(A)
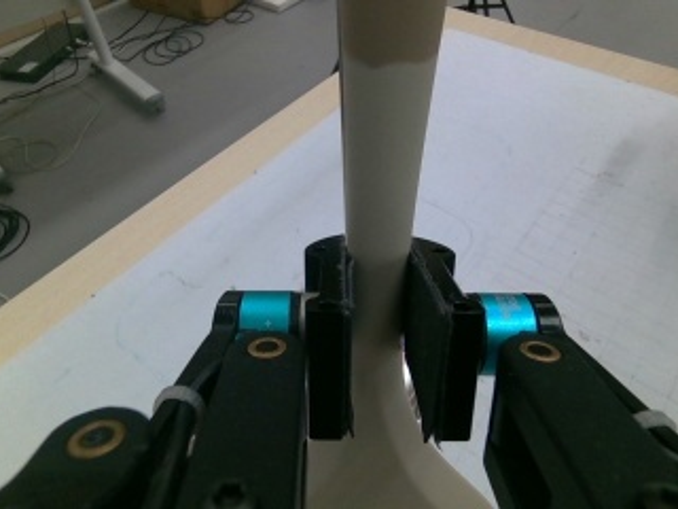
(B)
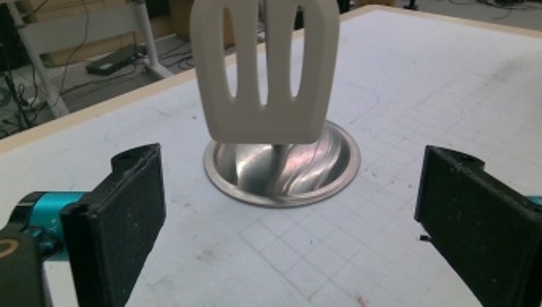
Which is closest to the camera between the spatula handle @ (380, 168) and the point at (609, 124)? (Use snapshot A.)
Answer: the spatula handle @ (380, 168)
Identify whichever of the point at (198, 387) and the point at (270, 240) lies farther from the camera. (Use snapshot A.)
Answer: the point at (270, 240)
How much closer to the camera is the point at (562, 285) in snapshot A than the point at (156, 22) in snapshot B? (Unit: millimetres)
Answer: 2183 mm
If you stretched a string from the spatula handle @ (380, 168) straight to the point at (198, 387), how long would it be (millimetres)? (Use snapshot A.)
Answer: 47 mm
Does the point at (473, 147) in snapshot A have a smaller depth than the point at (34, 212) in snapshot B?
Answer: nope
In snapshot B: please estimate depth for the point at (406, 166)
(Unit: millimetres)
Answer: 315 mm
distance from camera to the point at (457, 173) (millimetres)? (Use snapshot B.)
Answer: 85 mm
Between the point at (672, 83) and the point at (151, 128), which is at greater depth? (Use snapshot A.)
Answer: the point at (151, 128)
